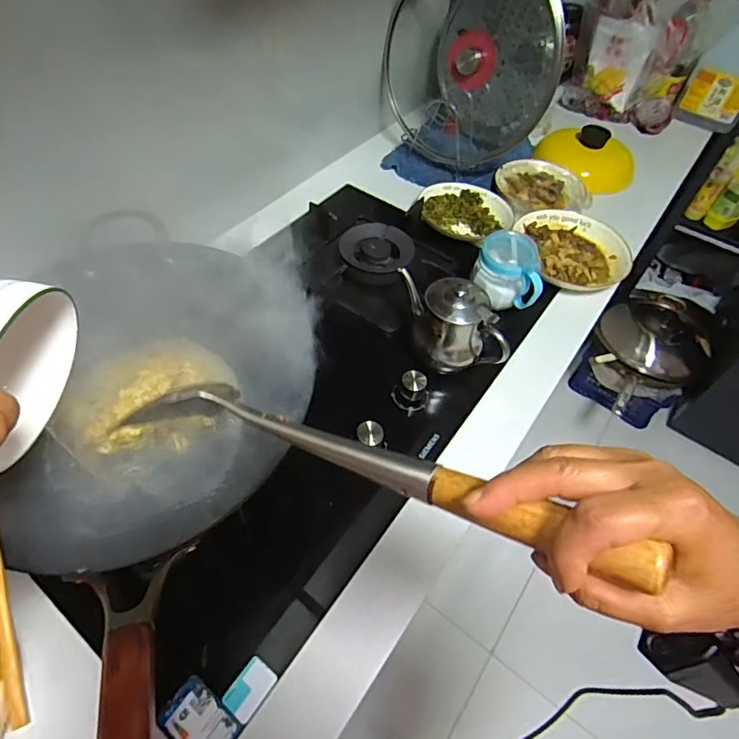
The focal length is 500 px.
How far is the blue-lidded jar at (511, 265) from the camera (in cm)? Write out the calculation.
Edge pixels: (504, 229), (504, 310)
True size ~ 11.9 cm
Size in pixels = 310 - 229 = 81 px
Depth = focal length * true size / size in pixels = 500 * 11.9 / 81 = 73.5 cm
